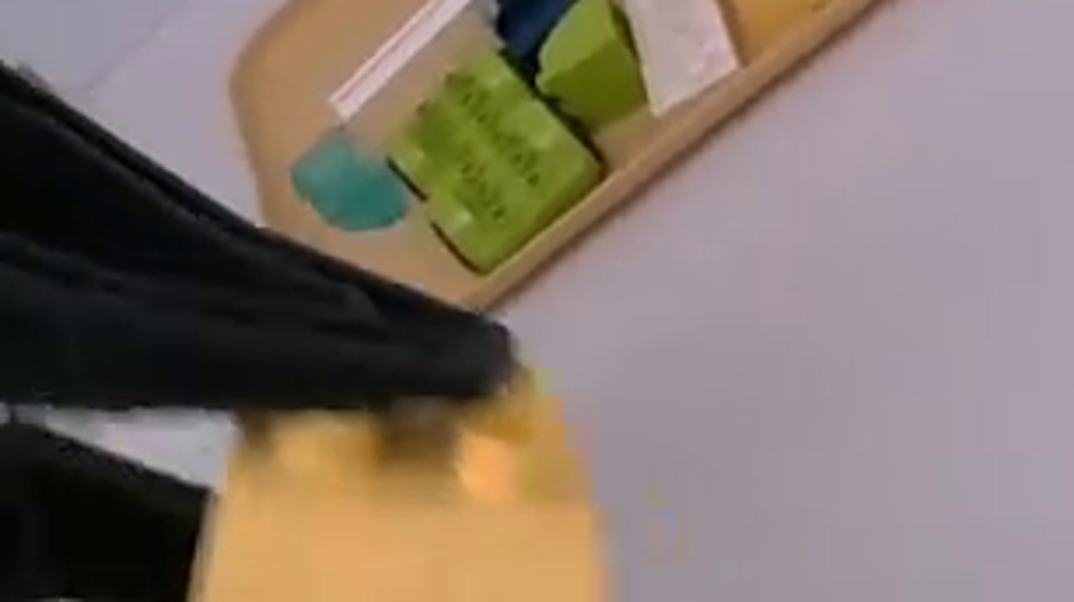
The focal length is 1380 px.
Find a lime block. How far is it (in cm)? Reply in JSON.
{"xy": [491, 159], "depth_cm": 49.5}
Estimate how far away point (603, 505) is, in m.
0.418
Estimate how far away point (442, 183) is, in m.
0.505
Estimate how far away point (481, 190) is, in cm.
48.8
